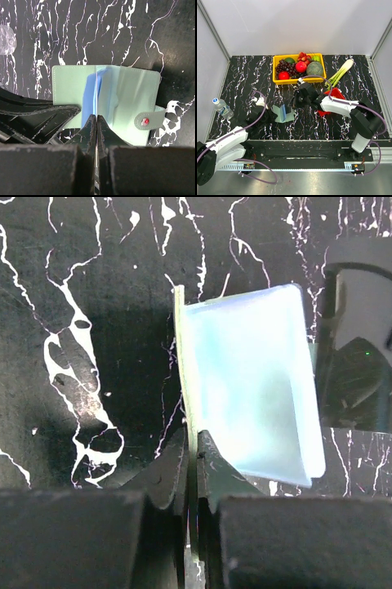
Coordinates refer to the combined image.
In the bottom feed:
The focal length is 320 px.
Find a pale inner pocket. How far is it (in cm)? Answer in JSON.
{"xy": [248, 384], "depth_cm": 15.5}
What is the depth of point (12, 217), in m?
0.14
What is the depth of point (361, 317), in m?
0.14
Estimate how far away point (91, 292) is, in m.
0.16
